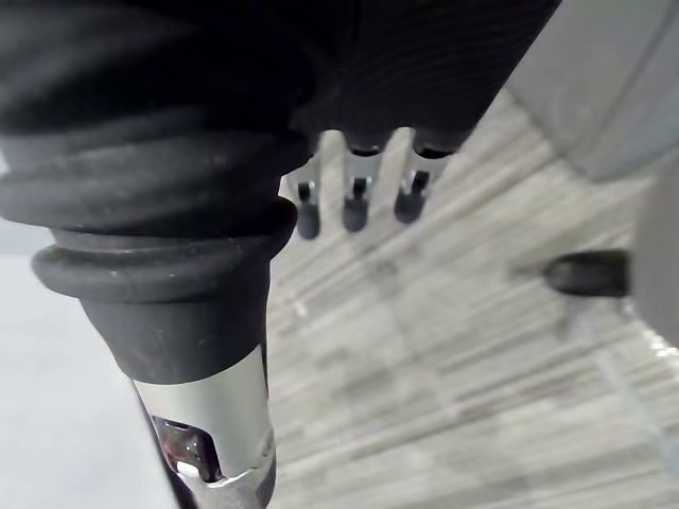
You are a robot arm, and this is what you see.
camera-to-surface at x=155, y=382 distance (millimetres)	61
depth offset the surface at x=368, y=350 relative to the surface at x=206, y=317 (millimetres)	537
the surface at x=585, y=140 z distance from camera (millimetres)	438
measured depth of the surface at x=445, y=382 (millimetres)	529
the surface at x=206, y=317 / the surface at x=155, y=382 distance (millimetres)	18
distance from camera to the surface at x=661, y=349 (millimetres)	408
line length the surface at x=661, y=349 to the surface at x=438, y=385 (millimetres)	294
